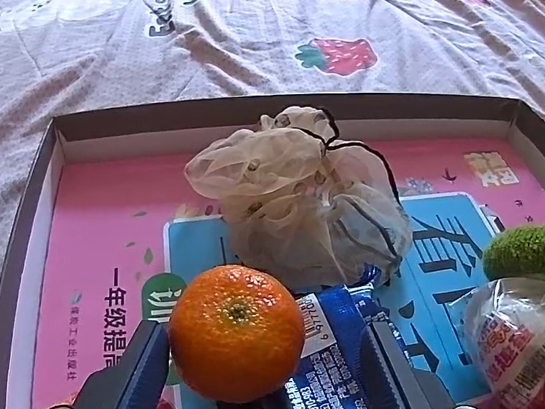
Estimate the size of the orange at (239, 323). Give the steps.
True span ≈ 3.9 cm
Endpoints: (214, 399), (257, 271)
Span in pixels = sqrt((257 - 214)^2 + (399 - 271)^2) = 135 px
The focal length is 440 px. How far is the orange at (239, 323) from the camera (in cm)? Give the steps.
Distance = focal length * true span / span in pixels = 440 * 3.9 / 135 = 12.7 cm
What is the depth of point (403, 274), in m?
0.196
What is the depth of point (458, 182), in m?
0.243
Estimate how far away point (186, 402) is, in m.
0.151
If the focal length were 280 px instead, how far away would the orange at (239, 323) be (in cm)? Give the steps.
Distance = focal length * true span / span in pixels = 280 * 3.9 / 135 = 8.1 cm
